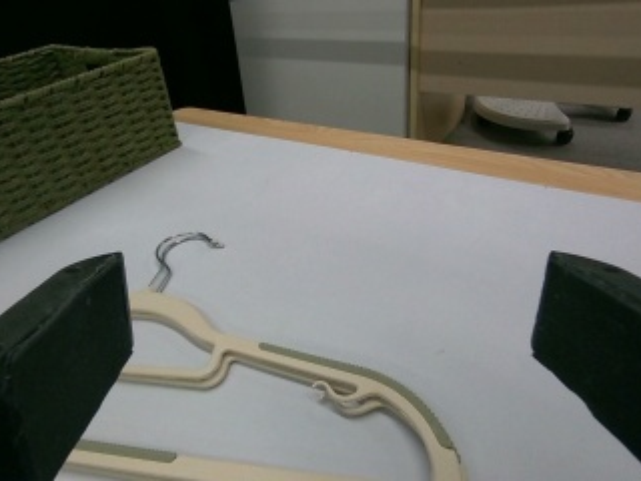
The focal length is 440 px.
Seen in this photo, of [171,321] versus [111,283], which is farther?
[171,321]

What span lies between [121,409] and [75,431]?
20.4cm

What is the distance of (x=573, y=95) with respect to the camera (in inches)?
50.32

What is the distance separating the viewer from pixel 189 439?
22.9 centimetres

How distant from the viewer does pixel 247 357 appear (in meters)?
0.270

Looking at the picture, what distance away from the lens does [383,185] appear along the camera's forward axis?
16.86 inches

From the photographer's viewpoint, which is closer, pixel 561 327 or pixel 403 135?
pixel 561 327

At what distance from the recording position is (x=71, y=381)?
2.66 inches

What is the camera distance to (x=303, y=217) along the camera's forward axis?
39.6cm

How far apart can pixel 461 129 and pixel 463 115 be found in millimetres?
142

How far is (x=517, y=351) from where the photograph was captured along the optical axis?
25.9 cm

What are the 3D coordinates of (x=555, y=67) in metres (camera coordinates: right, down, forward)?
(0.660, -0.488, 1.263)

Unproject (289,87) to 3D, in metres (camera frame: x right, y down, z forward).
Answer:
(-0.125, -0.607, 1.717)

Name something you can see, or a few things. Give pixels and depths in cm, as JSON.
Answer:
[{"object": "basket", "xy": [19, 151], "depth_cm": 40.2}]

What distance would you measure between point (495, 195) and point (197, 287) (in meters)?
0.269

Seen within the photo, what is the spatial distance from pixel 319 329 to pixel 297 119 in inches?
63.09

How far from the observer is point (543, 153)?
170.0 centimetres

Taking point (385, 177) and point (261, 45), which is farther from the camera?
point (261, 45)
